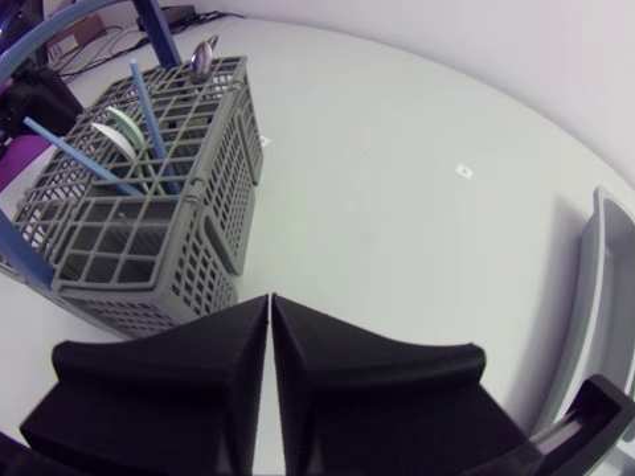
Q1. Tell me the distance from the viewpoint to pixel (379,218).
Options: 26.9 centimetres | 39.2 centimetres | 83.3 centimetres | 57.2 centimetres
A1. 26.9 centimetres

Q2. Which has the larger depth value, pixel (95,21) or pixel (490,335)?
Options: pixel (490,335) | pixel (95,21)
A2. pixel (95,21)

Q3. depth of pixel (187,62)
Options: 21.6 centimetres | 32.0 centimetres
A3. 21.6 centimetres

